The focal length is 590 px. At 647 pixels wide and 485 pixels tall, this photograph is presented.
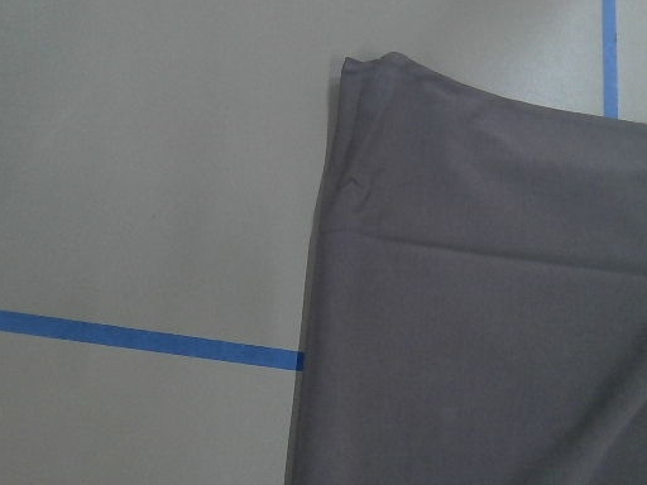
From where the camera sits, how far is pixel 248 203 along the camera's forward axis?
0.325 m

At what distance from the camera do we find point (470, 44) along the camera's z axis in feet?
1.232

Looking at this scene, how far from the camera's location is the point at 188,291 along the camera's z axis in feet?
1.007

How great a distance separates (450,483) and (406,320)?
0.086 meters

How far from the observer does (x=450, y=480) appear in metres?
0.292

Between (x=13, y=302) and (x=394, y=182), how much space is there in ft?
0.687

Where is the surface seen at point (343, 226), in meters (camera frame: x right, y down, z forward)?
(0.011, -0.009, 0.326)

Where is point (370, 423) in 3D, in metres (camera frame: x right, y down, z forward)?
(0.024, 0.092, 0.295)

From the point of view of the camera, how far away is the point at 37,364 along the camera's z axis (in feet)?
0.944

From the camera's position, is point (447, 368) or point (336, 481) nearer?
point (336, 481)

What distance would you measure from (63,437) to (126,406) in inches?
1.23

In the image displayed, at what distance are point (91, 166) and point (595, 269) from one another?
29.0 centimetres

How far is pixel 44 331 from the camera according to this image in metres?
0.293

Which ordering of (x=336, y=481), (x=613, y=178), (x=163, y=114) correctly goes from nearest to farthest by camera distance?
(x=336, y=481) → (x=163, y=114) → (x=613, y=178)

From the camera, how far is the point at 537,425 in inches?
12.04

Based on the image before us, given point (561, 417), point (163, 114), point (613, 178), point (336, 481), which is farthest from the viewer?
point (613, 178)

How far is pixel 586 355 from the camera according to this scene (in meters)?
0.321

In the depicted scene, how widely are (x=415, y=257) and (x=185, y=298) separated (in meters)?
0.126

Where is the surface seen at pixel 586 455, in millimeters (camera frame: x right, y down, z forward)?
(140, 113, 304)

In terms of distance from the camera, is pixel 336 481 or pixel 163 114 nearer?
pixel 336 481

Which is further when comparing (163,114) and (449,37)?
(449,37)

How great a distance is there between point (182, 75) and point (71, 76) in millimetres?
60

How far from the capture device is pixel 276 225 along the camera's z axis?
32.4 centimetres
